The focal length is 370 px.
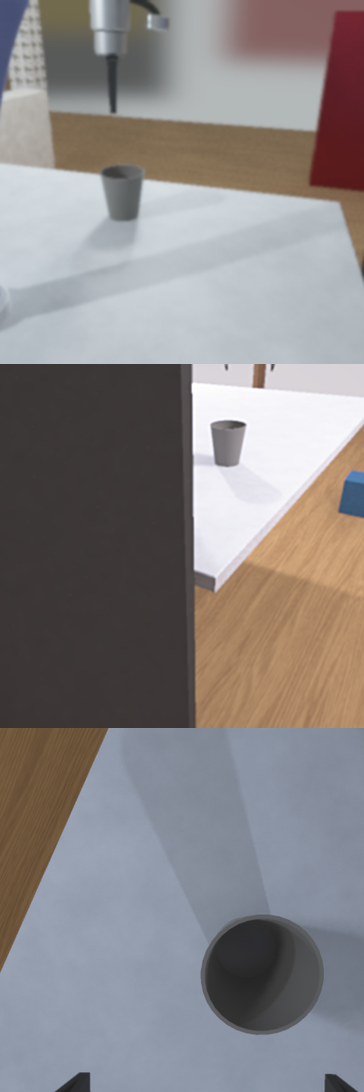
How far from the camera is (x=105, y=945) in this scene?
35.6cm

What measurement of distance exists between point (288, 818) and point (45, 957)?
0.857 ft

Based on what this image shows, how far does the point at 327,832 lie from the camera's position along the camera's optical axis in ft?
1.099

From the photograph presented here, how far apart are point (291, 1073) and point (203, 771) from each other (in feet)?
0.986

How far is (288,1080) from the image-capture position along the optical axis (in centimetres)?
36.2

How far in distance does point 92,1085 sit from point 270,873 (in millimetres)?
270

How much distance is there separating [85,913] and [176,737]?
0.591 ft

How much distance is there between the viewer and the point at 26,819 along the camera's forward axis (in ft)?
3.723

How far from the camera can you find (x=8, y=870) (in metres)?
1.153

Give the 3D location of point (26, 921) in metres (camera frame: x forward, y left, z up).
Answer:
(0.357, 0.145, -0.010)

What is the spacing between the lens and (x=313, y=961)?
263 mm

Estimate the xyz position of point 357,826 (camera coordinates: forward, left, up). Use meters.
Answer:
(0.333, -0.162, 0.077)

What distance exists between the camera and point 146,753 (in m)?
0.336

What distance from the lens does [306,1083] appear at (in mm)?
361

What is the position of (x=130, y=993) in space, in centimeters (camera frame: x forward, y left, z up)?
(36.0, 4.9, -8.0)

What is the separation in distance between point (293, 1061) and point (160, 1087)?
5.27 inches

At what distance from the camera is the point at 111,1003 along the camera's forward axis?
1.187 ft
